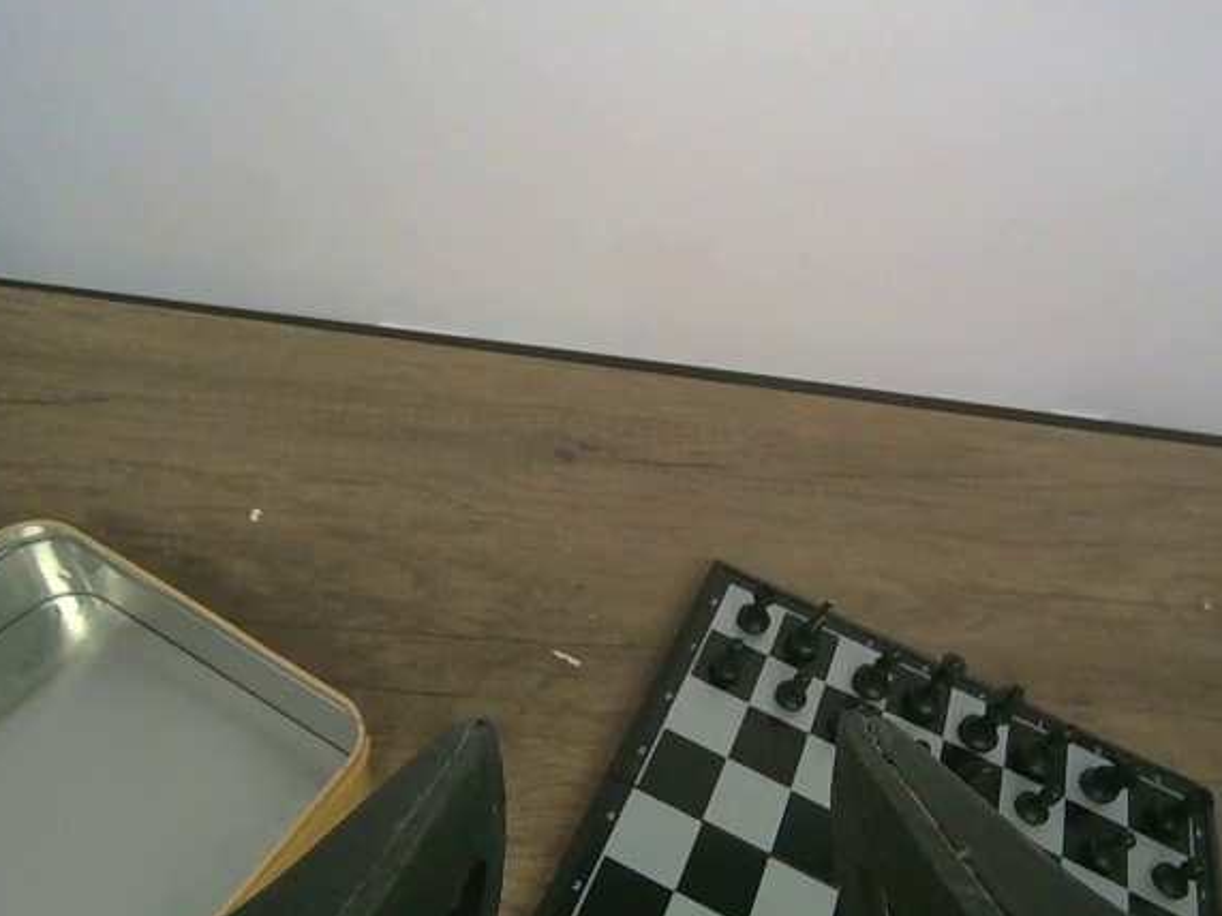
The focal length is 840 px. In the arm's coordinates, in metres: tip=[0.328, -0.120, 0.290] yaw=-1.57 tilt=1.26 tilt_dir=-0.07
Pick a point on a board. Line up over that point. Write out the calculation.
Board: pixel (696, 863)
Spot straight below the gripper: below the picture
Gap right in the picture ≈ 0.068 m
Gap up in the picture ≈ 0.095 m
Picture right, in the arm's axes = (cos(yaw), sin(yaw)) = (cos(-1.57), sin(-1.57)) = (0.001, -1.000)
Picture up, in the arm's axes = (-sin(yaw), cos(yaw)) = (1.000, 0.001)
Move = gap right · picture right + gap up · picture up = 0.068 · (0.001, -1.000) + 0.095 · (1.000, 0.001) = (0.095, -0.068) m
Goal = tip + move = (0.328, -0.120) + (0.095, -0.068) = (0.423, -0.188) m
Length of the move = √(0.095² + (-0.068)²) = 0.117 m
Already lined up (within 0.02 m)? 0.117 ≥ 0.02, so no
